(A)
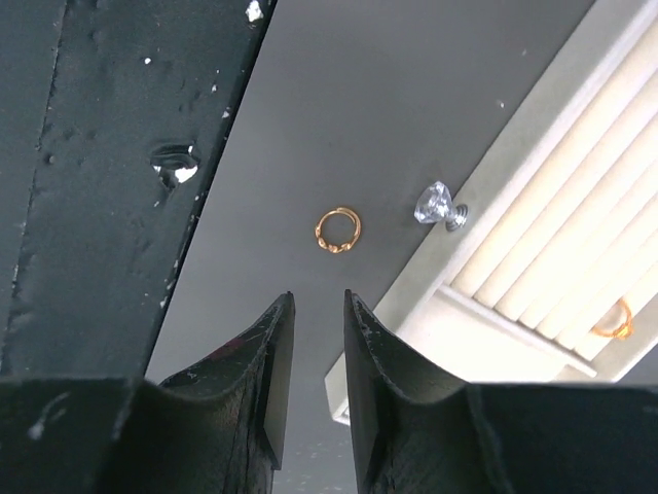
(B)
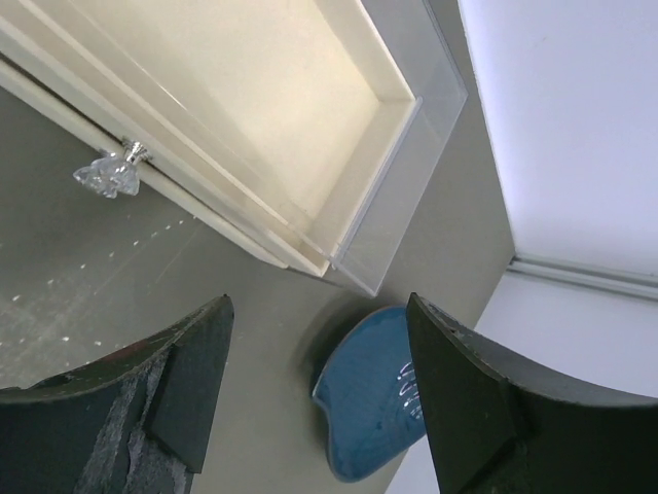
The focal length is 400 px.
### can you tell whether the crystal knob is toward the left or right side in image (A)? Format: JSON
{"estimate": "right"}

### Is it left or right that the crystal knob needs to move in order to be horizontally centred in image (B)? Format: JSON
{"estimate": "right"}

